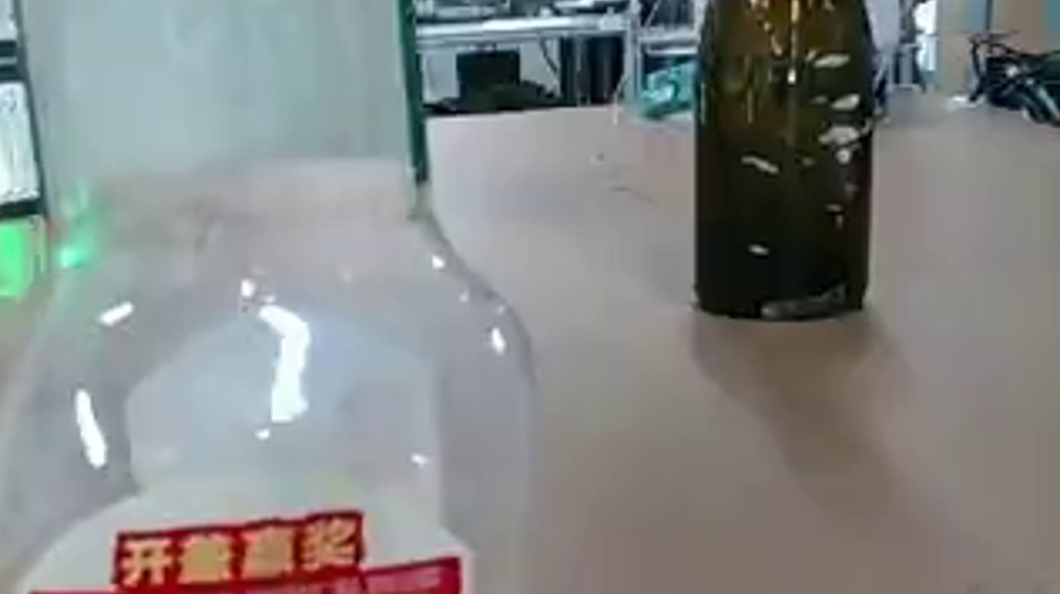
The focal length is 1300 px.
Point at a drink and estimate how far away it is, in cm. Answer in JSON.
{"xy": [253, 468], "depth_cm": 11.9}
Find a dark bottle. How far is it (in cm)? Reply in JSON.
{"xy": [783, 48], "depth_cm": 60.9}
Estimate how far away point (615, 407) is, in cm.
52.8
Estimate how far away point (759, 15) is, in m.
0.61
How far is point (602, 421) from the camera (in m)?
0.51
